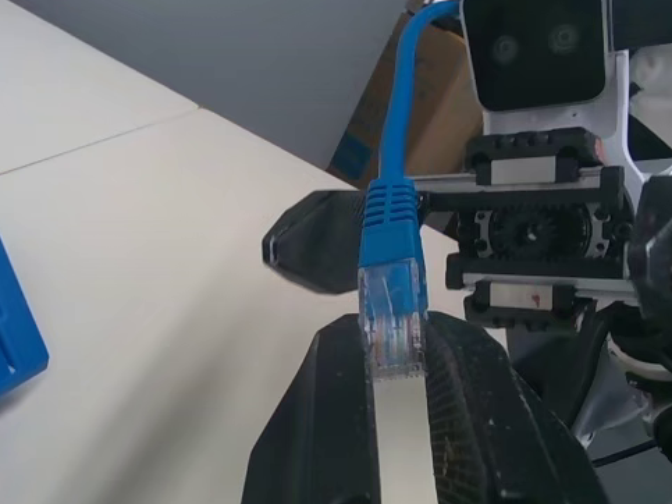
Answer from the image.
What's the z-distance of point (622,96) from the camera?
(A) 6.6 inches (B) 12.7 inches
A
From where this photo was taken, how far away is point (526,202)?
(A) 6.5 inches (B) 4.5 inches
A
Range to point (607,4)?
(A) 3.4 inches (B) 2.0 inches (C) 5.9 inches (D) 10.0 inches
C
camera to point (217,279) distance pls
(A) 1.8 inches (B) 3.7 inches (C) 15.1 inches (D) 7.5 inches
C
